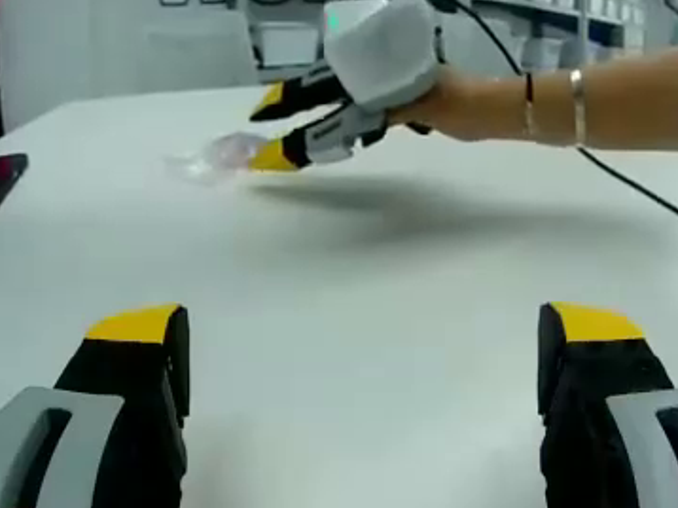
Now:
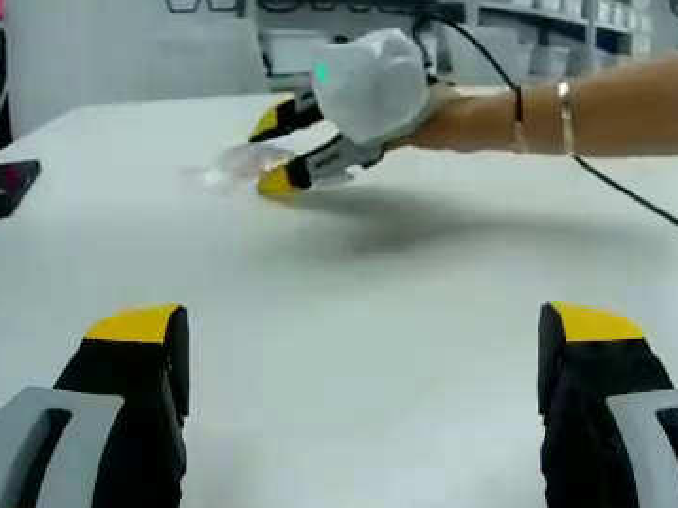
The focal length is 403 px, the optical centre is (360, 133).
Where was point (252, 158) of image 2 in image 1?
[239, 148]
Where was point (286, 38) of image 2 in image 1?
[278, 30]
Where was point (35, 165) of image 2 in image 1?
[22, 158]
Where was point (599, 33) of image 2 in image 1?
[592, 25]
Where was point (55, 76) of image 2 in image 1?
[47, 71]
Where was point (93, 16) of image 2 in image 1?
[84, 10]
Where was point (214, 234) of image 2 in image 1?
[198, 225]
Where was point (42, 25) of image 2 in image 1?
[33, 20]
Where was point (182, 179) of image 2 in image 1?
[168, 170]
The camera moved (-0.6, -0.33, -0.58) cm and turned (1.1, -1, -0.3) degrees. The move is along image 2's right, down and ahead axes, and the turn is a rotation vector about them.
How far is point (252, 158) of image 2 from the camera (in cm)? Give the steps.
Same point in image 1: (239, 148)
Lens distortion: small
With the camera's turn undone = (239, 148) rotated by (-1.1, 1, 0.3) degrees = (246, 155)
Shift in x = 246 − 252 = -6 px, too small to triangulate
Depth ≈ 43.7 cm
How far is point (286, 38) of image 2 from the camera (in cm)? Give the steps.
Same point in image 1: (278, 30)
Lens distortion: small
With the camera's turn undone = (278, 30) rotated by (-1.1, 1, 0.3) degrees = (286, 38)
Shift in x = 286 − 286 = 0 px, too small to triangulate
Depth ≈ 246.4 cm
